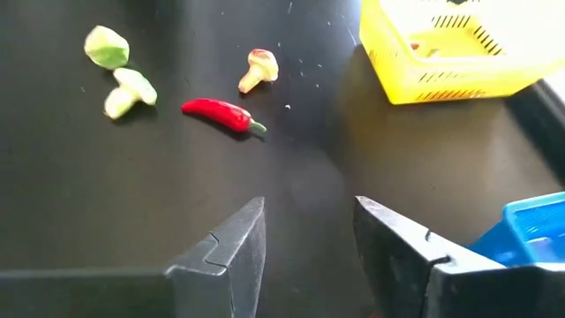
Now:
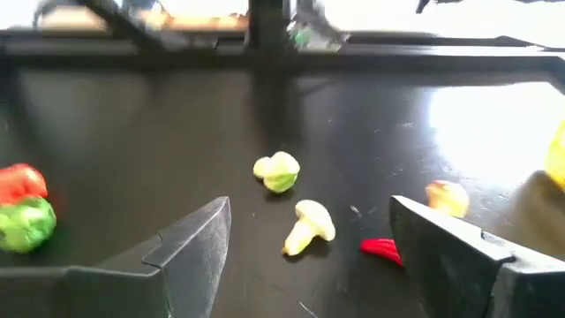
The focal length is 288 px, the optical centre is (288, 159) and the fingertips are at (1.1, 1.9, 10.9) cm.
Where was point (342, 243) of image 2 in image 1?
[164, 106]
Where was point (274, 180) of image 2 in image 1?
[97, 55]
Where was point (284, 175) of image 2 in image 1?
[104, 49]
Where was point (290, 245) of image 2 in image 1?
[109, 109]
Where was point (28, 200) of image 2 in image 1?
out of view
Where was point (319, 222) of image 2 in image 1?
[136, 87]
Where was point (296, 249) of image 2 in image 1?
[115, 113]
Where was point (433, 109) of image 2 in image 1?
out of view
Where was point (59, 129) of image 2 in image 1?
out of view
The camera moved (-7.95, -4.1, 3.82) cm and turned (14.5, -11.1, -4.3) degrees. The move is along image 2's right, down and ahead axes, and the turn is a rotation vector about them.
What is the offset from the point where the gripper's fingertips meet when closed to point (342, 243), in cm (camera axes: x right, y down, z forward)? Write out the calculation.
In image 1: (164, 106)
Lens distortion: small
With the camera's turn undone = (164, 106) rotated by (-14.5, 11.1, 4.3) degrees = (229, 174)
Disparity in x = 229 - 342 = -113 px
Pixels from centre = 229 - 288 = -59 px
Depth = (focal length · move right - pixels from centre · move ahead) / disparity = (288 · (-7.95) - (-59) · 3.82) / (-113) = (-2289.6 - (-225.38)) / (-113) = -2064.22 / (-113) = 18.3 cm
Right of the camera = (x - centre x) · depth / focal length = (342 - 288) · 18.3 / 288 = 3.4 cm
Down from the camera = (y - centre y) · depth / focal length = (243 - 159) · 18.3 / 288 = 5.3 cm
Offset = (right, down, depth) - fingertips = (3.4, 5.3, 18.3) - (1.1, 1.9, 10.9) = (2.3, 3.4, 7.4) cm
Between the fingers? no
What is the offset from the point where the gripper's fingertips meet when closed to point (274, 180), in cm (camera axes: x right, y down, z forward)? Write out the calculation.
In image 1: (97, 55)
Lens distortion: small
With the camera's turn undone = (97, 55) rotated by (-14.5, 11.1, 4.3) degrees = (181, 128)
Disparity in x = 181 - 274 = -93 px
Pixels from centre = 181 - 288 = -107 px
Depth = (focal length · move right - pixels from centre · move ahead) / disparity = (288 · (-7.95) - (-107) · 3.82) / (-93) = (-2289.6 - (-408.74)) / (-93) = -1880.86 / (-93) = 20.2 cm
Right of the camera = (x - centre x) · depth / focal length = (274 - 288) · 20.2 / 288 = -1.0 cm
Down from the camera = (y - centre y) · depth / focal length = (180 - 159) · 20.2 / 288 = 1.5 cm
Offset = (right, down, depth) - fingertips = (-1.0, 1.5, 20.2) - (1.1, 1.9, 10.9) = (-2.1, -0.4, 9.3) cm
Between the fingers? no
